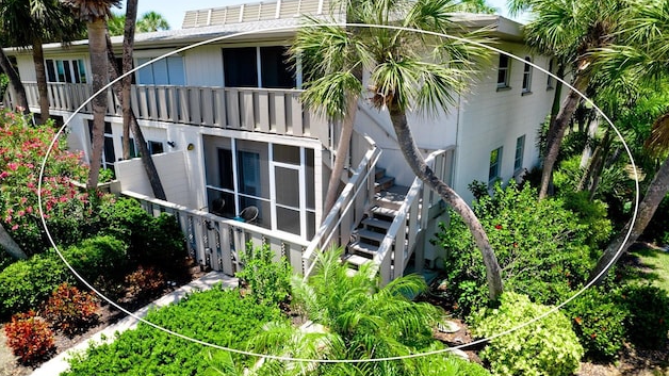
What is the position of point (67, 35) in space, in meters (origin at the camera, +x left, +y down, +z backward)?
(10.20, -5.83, -15.89)

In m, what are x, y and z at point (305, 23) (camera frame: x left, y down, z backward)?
(0.46, -2.57, -6.50)

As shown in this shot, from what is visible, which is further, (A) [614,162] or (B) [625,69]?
(A) [614,162]

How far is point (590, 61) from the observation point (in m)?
8.67

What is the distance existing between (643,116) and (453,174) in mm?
4670

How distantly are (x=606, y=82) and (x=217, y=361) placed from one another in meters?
7.82

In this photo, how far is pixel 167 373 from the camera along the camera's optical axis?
5.06m

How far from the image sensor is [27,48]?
19.1 m

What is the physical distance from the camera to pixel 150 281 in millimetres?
8708

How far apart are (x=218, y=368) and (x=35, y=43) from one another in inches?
646

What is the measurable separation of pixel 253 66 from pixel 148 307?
7.42m

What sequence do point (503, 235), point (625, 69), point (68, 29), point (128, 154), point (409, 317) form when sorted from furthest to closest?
point (68, 29), point (128, 154), point (503, 235), point (625, 69), point (409, 317)

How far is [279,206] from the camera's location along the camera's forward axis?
11622mm

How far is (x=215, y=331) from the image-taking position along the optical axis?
19.0 feet

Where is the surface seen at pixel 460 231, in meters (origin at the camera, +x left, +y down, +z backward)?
(-2.56, 0.88, -8.40)

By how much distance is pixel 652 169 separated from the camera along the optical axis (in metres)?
11.3

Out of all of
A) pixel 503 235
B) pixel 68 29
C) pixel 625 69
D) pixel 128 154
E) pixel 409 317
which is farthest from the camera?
pixel 68 29

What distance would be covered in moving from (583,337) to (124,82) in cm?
1230

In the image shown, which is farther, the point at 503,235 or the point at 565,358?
the point at 503,235

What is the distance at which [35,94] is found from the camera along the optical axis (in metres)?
19.8

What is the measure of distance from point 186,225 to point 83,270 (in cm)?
236

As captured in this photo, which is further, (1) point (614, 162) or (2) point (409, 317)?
(1) point (614, 162)

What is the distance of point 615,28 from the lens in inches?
338
